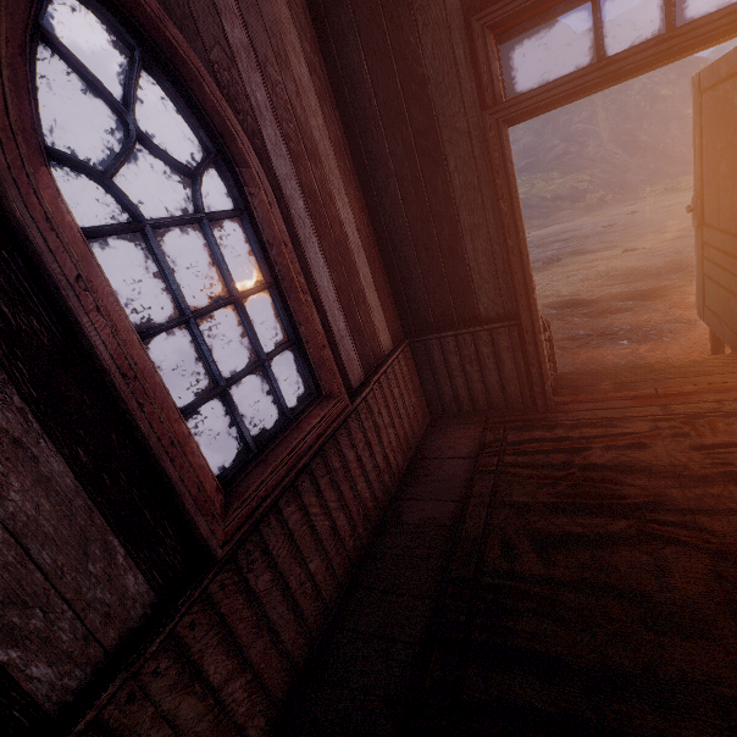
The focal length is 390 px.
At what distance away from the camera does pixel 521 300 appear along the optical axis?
2992 millimetres

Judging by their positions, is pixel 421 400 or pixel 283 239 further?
pixel 421 400

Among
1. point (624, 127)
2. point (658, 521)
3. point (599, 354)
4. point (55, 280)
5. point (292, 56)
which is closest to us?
point (55, 280)

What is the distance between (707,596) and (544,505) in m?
0.82

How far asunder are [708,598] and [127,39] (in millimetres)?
3261

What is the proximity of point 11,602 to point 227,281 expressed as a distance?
1.35 m

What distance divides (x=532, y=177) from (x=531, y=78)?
56.7 metres

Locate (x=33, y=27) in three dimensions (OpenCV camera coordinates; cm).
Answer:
(-106, -108, 128)

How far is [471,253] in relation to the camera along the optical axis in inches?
121

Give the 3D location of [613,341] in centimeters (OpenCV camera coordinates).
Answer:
(398, -44, 628)

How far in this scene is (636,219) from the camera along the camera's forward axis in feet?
51.6

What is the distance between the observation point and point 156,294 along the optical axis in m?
25.9

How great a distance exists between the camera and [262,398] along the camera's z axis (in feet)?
21.4

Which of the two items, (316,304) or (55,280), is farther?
(316,304)

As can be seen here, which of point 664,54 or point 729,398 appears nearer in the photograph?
point 664,54

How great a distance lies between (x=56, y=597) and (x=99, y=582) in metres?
0.11

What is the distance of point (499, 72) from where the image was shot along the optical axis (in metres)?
2.58

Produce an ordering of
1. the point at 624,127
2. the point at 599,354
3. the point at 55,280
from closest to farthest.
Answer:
the point at 55,280
the point at 599,354
the point at 624,127

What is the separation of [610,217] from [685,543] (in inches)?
806

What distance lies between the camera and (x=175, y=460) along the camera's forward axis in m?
1.41

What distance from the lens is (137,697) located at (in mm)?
1230

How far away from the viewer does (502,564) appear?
2.05 m

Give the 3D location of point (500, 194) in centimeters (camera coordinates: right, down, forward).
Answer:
(93, -122, 275)
